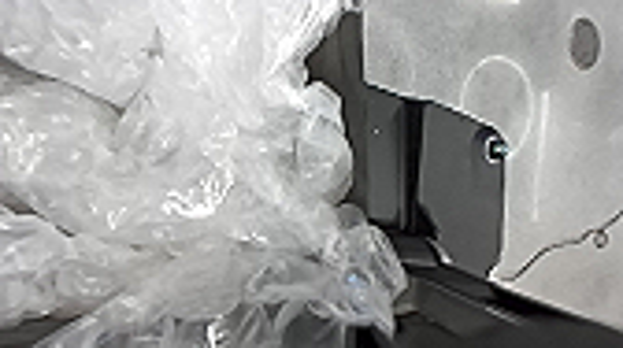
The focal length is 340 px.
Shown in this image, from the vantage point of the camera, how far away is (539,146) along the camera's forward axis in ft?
4.011

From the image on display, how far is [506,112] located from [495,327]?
108.4 cm

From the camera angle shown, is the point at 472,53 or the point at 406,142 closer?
the point at 406,142

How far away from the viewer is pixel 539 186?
124.4 cm

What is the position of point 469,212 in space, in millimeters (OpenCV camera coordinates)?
(292, 72, 623)

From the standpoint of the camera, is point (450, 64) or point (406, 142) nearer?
point (406, 142)

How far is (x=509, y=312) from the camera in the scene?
0.259 meters

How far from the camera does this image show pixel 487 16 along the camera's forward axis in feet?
3.688

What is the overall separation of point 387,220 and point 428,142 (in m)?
0.152

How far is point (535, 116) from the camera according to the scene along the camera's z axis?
1.183 metres

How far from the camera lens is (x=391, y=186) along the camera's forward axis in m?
0.558

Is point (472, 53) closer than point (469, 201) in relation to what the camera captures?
No

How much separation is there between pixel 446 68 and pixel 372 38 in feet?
0.934

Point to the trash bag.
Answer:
(187, 157)

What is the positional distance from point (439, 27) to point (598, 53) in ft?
2.939

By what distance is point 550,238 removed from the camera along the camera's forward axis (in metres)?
1.303

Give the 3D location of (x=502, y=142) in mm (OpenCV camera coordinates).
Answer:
(360, -60, 635)

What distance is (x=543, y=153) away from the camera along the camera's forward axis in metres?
1.240
